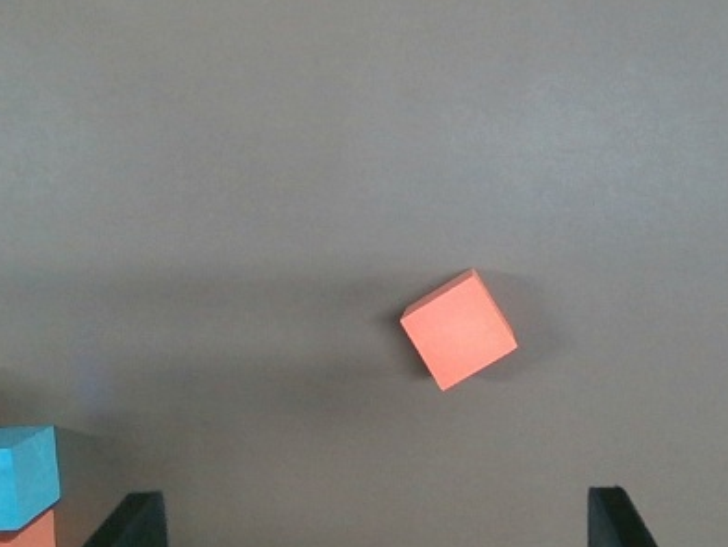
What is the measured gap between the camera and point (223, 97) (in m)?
0.567

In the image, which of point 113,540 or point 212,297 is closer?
point 113,540

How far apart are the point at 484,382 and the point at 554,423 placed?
6.4 cm

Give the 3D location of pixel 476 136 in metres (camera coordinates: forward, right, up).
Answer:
(0.546, 0.088, 0.106)

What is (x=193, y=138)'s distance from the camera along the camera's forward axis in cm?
57.4

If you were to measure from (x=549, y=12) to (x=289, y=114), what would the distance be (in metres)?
0.215

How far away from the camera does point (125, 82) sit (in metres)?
0.576

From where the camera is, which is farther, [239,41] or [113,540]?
[239,41]

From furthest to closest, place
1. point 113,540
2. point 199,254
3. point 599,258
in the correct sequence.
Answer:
point 199,254, point 599,258, point 113,540

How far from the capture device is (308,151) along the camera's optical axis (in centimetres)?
56.3

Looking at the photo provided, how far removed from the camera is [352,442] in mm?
581

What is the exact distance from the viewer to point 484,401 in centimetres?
56.4

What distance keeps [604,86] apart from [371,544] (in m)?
0.406

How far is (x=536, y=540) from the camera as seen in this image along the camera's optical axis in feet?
1.869

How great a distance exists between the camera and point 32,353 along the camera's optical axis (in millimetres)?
606

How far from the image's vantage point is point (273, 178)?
1.866 feet

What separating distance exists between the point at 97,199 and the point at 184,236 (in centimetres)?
7.6

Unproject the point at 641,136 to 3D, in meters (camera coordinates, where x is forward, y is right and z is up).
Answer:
(0.530, 0.213, 0.105)

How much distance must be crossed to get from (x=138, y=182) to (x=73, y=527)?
0.288 metres

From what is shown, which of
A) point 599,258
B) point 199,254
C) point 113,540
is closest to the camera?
point 113,540

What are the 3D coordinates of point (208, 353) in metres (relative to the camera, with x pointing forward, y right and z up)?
(0.588, -0.123, -0.063)

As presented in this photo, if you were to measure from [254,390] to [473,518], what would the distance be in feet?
0.662

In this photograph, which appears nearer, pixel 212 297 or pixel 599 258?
pixel 599 258
